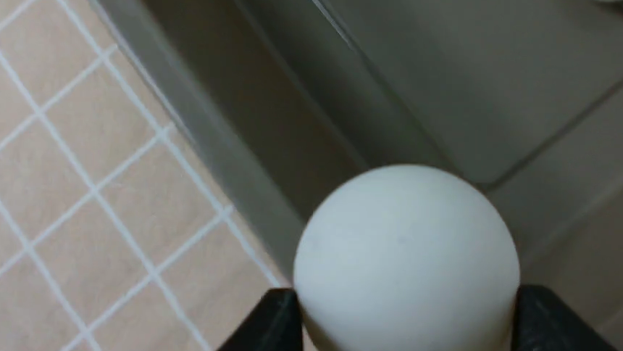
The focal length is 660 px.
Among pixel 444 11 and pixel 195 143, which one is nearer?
pixel 195 143

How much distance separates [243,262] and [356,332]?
0.19 m

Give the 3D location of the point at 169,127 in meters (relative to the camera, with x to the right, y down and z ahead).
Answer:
(-0.063, -0.021, 0.301)

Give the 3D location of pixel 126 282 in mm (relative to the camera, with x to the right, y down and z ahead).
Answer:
(-79, 46, 296)

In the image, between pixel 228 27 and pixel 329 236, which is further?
pixel 228 27

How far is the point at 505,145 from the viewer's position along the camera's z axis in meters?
0.26

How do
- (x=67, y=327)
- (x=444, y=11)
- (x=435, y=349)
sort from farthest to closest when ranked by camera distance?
(x=67, y=327), (x=444, y=11), (x=435, y=349)

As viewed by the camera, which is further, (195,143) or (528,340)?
(195,143)

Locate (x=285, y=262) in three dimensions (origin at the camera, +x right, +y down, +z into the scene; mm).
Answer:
(-7, 25, 190)

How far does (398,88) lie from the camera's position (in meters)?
0.28

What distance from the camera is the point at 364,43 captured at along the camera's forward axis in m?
0.28

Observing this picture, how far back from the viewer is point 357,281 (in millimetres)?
100

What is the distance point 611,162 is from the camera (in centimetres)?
25.3

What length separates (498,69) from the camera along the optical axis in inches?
10.54

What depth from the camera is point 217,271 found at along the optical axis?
0.29m

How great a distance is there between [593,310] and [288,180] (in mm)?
100

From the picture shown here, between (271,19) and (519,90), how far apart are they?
0.11m

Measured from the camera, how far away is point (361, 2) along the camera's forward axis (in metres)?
0.28

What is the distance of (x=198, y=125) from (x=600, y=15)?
172 millimetres

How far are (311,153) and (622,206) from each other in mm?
124

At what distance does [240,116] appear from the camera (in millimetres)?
212

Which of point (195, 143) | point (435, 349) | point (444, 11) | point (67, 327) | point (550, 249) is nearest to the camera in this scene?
point (435, 349)
